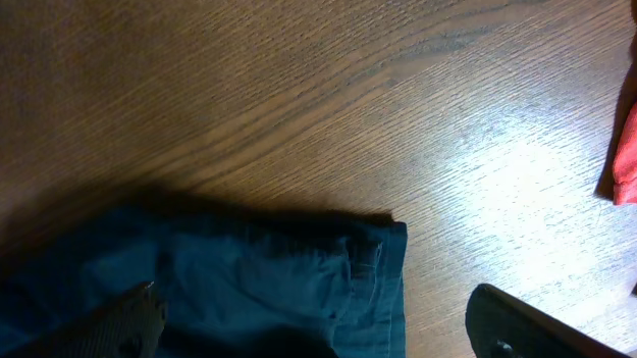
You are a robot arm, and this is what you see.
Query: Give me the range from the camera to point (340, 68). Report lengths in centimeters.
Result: Maybe 19.0 centimeters.
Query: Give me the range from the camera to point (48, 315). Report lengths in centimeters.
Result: Maybe 19.1 centimeters.
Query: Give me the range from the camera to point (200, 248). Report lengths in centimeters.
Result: Maybe 18.1 centimeters.
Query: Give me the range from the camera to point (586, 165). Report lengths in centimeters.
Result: Maybe 21.9 centimeters.
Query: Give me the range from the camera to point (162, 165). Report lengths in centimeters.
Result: Maybe 20.4 centimeters.
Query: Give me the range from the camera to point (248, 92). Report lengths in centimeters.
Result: Maybe 19.2 centimeters.
